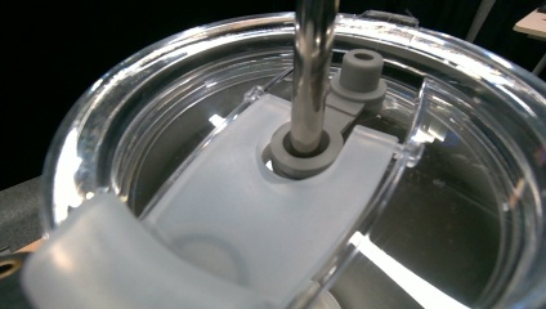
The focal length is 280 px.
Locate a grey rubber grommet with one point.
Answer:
(303, 155)

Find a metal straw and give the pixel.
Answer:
[312,63]

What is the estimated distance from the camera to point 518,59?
5.131 ft

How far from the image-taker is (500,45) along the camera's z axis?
1.571m

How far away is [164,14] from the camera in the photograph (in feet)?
3.873

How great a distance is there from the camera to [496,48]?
1.584 metres
